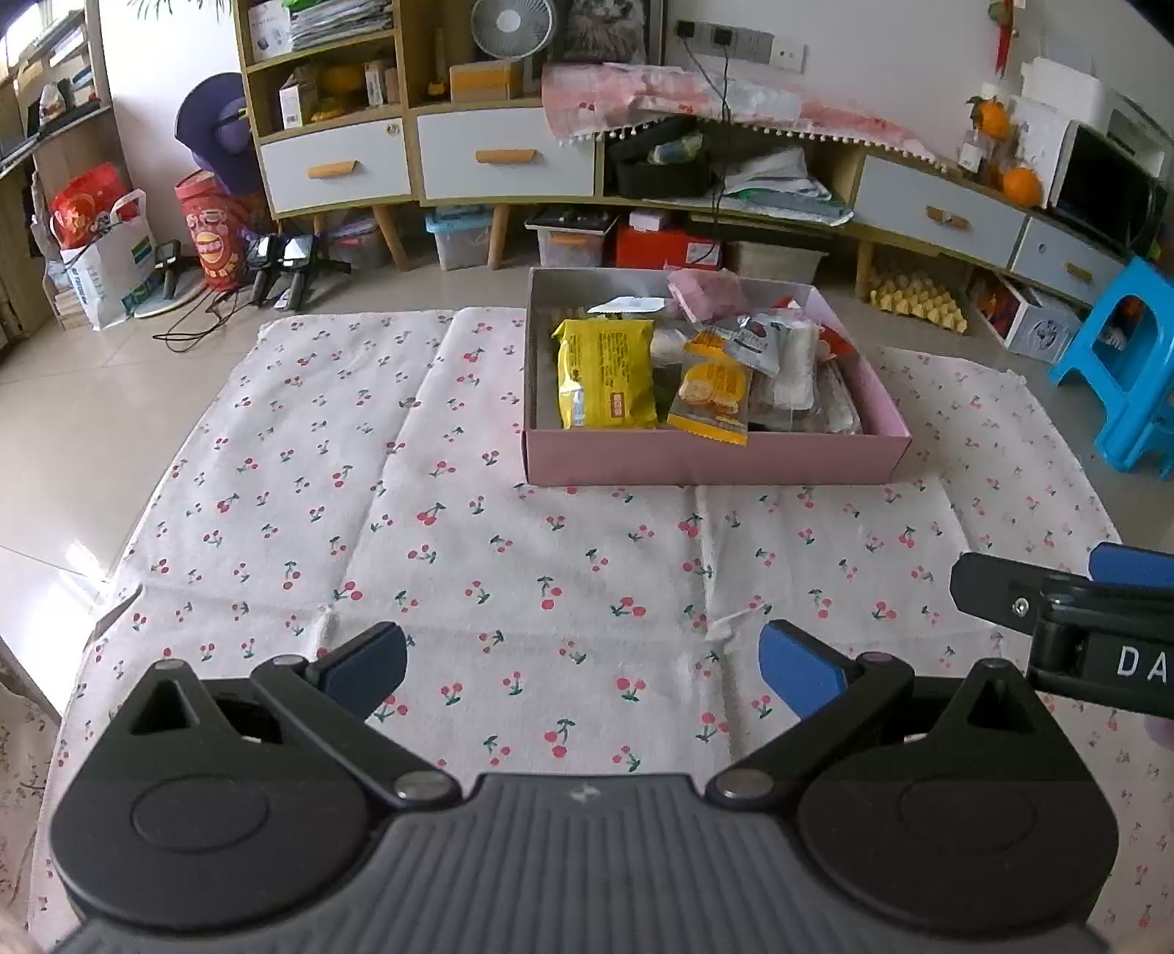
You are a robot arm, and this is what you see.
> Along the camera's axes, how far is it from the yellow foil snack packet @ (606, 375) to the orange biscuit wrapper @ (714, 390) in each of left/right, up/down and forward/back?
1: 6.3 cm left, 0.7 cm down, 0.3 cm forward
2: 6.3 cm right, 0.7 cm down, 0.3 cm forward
2
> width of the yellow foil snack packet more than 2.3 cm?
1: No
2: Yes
2
